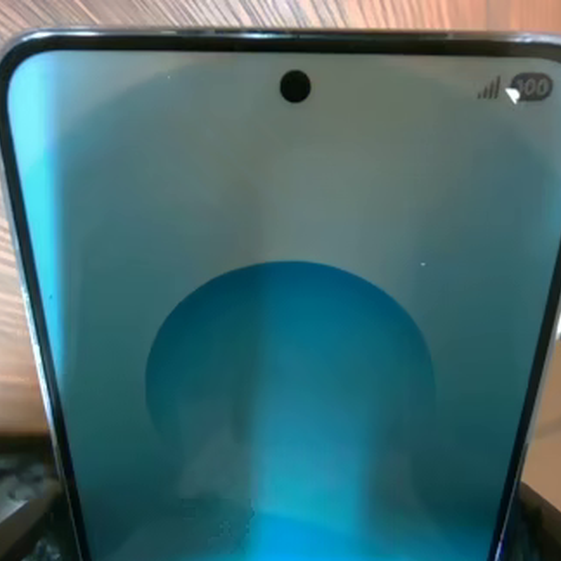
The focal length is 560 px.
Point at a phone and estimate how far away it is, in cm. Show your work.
Position in the image: (298, 193)
Opposite edges: (32, 327), (553, 327)
Size in pixels = 553 - 32 = 521 px
Real size ~ 6.9 cm
Distance = focal length * real size / size in pixels = 560 * 6.9 / 521 = 7.4 cm
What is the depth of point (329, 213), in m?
0.068
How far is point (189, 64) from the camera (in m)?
0.062
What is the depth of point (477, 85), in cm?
6.3
